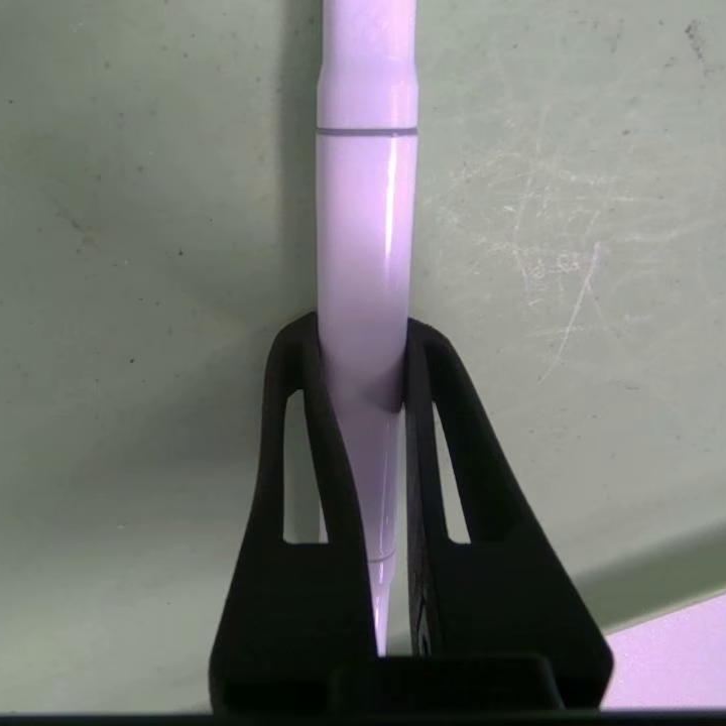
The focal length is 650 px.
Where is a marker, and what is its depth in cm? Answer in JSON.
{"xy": [366, 139], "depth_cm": 9.2}
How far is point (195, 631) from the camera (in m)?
0.140
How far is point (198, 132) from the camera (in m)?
0.099
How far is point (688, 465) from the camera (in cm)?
13.1
